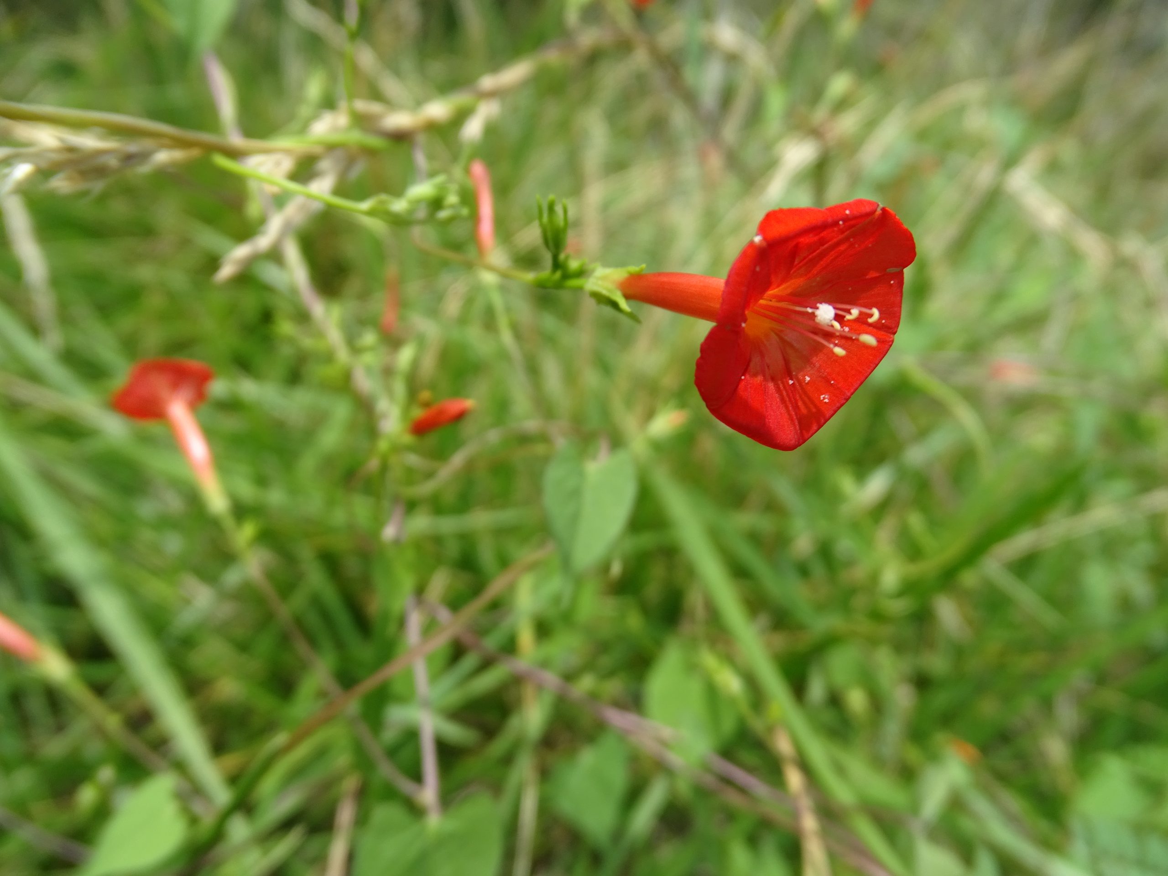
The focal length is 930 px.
Q1. Could you work out the distance between the orange flower tube near (178, 410) and the slender red bud near (482, 208)?
A1. 6 centimetres

